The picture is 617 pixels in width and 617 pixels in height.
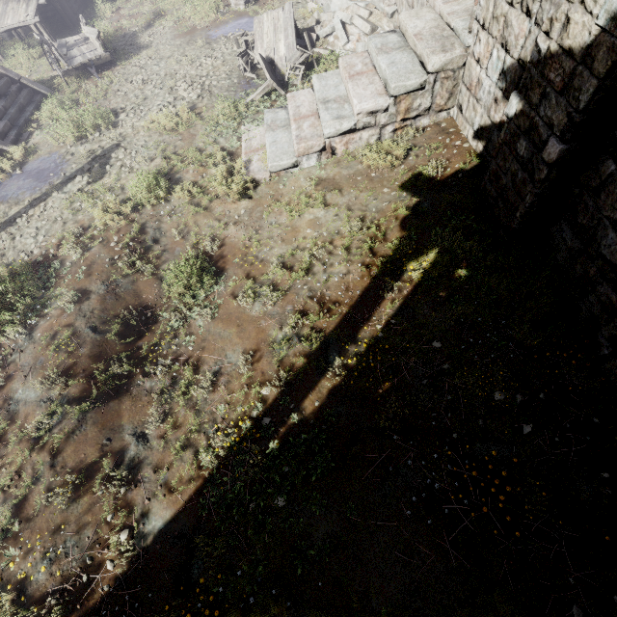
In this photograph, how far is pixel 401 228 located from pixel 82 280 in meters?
7.07

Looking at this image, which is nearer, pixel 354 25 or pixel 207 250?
pixel 207 250

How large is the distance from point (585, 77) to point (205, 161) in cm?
794

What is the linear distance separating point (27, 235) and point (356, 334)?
889 centimetres

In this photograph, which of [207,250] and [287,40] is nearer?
[207,250]

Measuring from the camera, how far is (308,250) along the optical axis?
6.59 m

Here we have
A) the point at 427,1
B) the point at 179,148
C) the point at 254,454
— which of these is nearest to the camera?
the point at 254,454

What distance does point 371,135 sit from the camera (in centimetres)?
720

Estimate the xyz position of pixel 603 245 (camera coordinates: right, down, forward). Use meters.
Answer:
(3.57, -0.76, 3.74)

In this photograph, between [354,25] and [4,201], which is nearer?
[4,201]

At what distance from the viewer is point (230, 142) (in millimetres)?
8672

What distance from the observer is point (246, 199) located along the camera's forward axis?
782 cm

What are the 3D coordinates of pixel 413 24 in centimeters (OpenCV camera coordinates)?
(230, -624, 678)

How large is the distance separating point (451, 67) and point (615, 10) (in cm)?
395

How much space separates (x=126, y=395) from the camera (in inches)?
227

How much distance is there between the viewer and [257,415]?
512 cm

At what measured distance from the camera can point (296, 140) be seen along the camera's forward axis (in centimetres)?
732

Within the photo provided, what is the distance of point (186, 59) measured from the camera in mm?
11594

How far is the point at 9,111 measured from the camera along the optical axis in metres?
10.9

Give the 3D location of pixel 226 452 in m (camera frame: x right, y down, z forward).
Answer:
(-1.32, 2.30, 4.93)

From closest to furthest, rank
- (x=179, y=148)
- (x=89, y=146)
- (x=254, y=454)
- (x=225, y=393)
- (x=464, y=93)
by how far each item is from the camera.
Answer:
1. (x=254, y=454)
2. (x=225, y=393)
3. (x=464, y=93)
4. (x=179, y=148)
5. (x=89, y=146)

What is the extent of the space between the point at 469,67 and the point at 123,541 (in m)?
10.1

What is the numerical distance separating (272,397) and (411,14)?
8874mm
